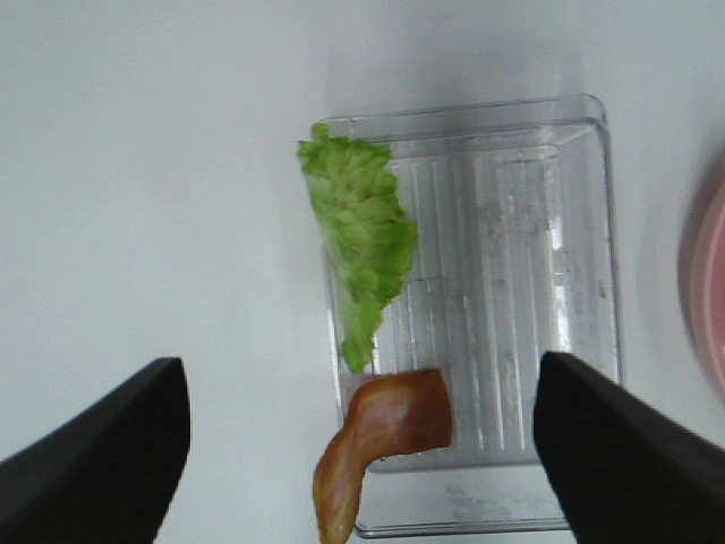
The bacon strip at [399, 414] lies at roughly 30.6 cm from the camera.
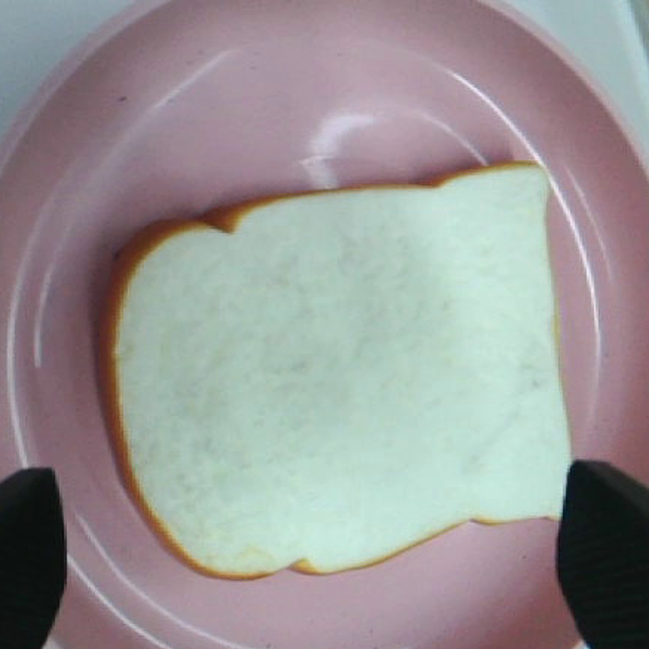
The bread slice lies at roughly 18.8 cm from the camera.
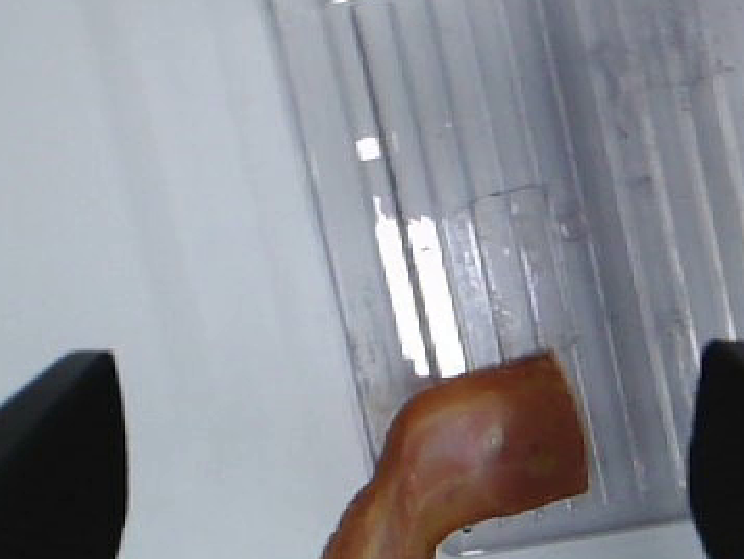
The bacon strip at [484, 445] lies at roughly 30.5 cm from the camera.
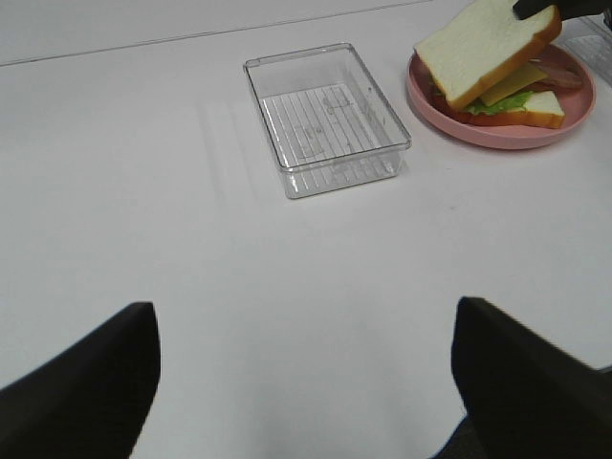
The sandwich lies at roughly 48.4 cm from the camera.
